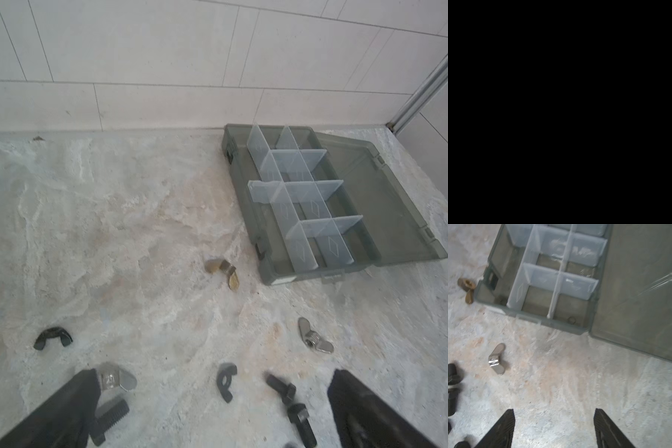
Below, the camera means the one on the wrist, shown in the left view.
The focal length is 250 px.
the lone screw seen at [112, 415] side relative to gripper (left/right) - Left.
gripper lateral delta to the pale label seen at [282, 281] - Right 4.2 inches.
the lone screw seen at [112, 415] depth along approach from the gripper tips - 3.9 inches.
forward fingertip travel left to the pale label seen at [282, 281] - 9.5 inches.
